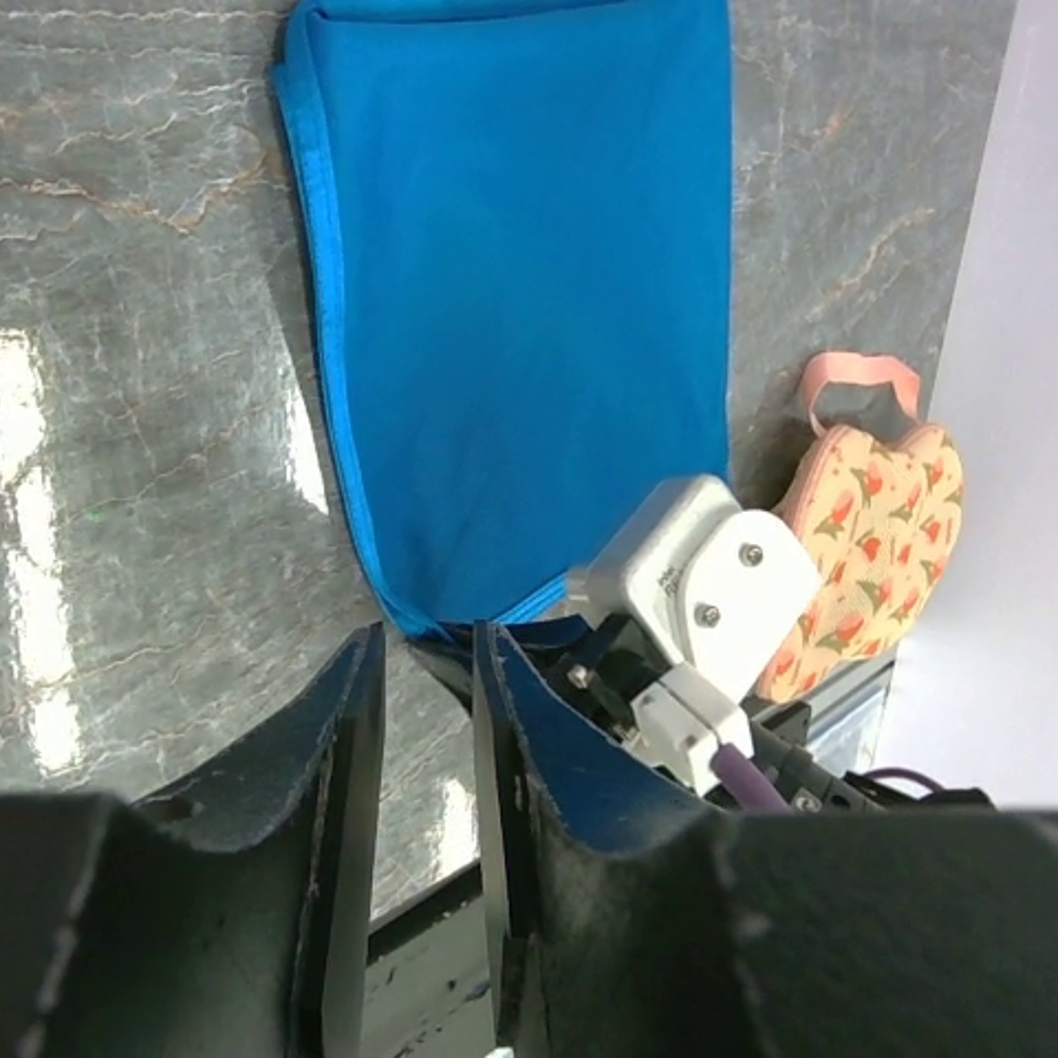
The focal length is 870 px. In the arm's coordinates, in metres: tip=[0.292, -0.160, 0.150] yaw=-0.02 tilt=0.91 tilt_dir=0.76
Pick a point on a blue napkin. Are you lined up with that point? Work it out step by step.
Blue napkin: pixel (514, 164)
Spot straight below the gripper: (99, 493)
Offset right in the image ≈ 0.169 m
Offset up in the image ≈ 0.100 m
Image right, in the arm's axes = (cos(yaw), sin(yaw)) = (cos(-0.02), sin(-0.02)) = (1.000, -0.020)
Image up, in the arm's axes = (-sin(yaw), cos(yaw)) = (0.020, 1.000)
Move = offset right · image right + offset up · image up = 0.169 · (1.000, -0.020) + 0.100 · (0.020, 1.000) = (0.171, 0.097) m
New position = tip + move = (0.292, -0.160) + (0.171, 0.097) = (0.463, -0.063) m
Distance to move = √(0.171² + 0.097²) = 0.197 m
Lined up (within 0.02 m)? 0.197 ≥ 0.02, so no
